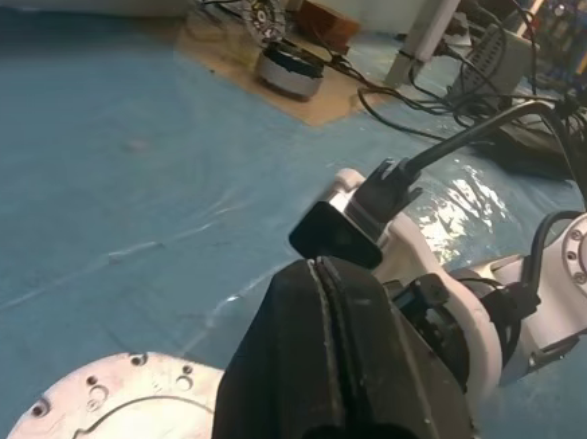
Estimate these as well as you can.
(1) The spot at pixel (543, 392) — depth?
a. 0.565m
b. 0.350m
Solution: b
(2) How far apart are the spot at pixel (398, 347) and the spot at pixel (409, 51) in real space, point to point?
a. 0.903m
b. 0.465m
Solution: a
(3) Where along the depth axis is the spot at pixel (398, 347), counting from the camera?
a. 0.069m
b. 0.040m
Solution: a
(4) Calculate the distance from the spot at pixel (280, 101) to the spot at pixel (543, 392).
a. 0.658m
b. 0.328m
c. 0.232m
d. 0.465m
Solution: d
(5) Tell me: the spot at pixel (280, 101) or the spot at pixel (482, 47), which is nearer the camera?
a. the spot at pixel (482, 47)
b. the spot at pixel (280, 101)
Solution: b
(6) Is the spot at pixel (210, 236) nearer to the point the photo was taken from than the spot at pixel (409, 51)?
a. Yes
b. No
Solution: a
